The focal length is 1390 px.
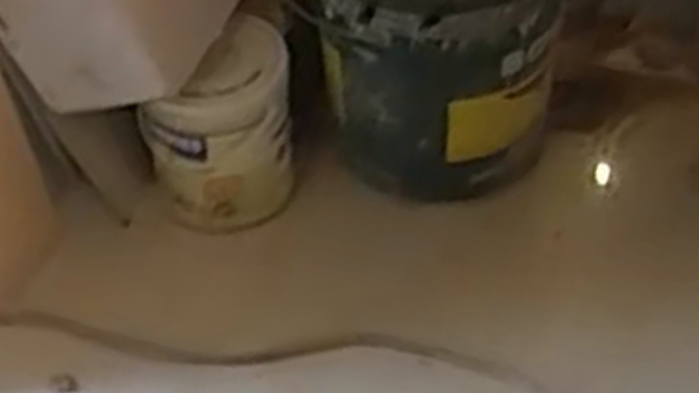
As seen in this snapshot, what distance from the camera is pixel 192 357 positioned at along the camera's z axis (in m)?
1.504

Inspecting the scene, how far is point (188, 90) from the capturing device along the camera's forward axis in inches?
58.77

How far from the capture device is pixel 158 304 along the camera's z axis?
1.545m

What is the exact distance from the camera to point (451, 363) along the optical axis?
4.902ft

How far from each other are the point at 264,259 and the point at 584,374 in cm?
37.8

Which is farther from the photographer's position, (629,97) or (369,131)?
(629,97)

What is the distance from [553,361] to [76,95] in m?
0.583

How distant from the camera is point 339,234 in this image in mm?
1608

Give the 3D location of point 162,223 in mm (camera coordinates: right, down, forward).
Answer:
(-223, 32, 1655)

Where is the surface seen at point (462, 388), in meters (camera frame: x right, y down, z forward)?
(0.118, 0.201, 1.474)

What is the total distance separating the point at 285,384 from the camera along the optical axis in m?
1.470

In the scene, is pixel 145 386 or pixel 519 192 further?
pixel 519 192

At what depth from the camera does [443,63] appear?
1508 mm

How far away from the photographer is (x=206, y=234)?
5.412 ft

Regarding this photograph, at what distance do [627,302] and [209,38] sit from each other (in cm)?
54.6

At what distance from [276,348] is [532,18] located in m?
0.444

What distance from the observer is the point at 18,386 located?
1480 mm

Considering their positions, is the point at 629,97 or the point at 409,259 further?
the point at 629,97

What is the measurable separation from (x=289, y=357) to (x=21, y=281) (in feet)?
1.035

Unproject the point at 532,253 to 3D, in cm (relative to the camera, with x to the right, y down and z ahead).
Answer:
(20.7, 6.4, 158.4)

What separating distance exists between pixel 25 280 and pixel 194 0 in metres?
0.367
